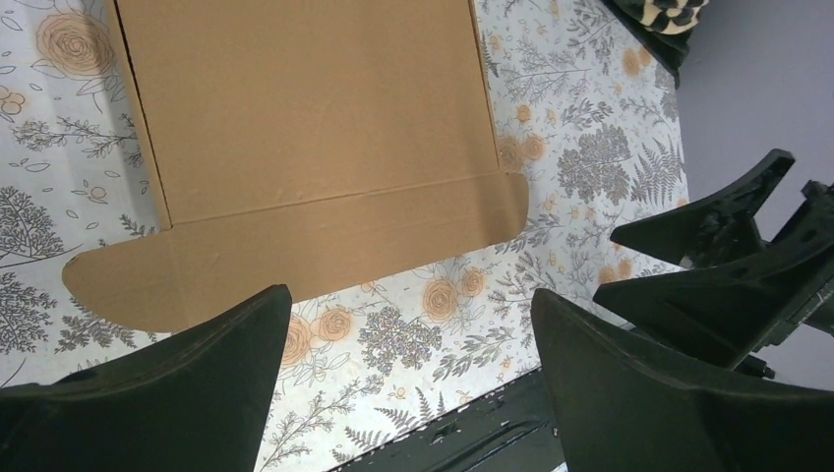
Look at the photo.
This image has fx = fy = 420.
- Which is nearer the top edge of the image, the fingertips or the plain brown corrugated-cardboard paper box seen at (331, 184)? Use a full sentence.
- The plain brown corrugated-cardboard paper box seen at (331, 184) is closer to the top edge than the fingertips.
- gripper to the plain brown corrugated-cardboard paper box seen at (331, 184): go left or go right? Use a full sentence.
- For alignment with the plain brown corrugated-cardboard paper box, the direction of travel is left.
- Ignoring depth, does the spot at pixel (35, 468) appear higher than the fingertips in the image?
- No.
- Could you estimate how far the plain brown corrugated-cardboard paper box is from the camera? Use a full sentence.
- From the lens, the plain brown corrugated-cardboard paper box is about 284 millimetres away.
